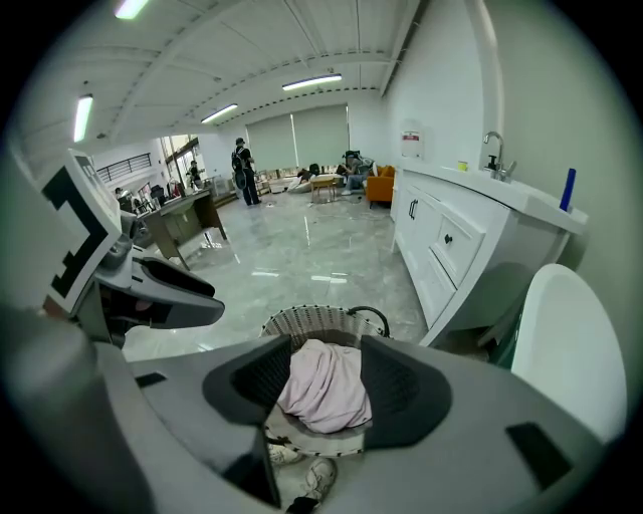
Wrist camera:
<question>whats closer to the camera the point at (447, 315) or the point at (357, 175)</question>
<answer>The point at (447, 315).</answer>
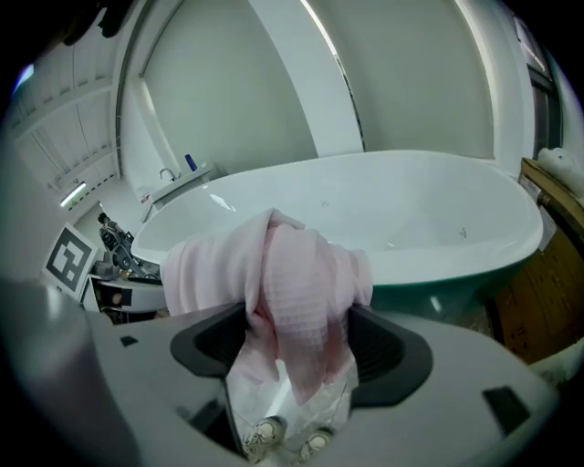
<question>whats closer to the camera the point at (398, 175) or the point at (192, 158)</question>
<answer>The point at (398, 175).</answer>
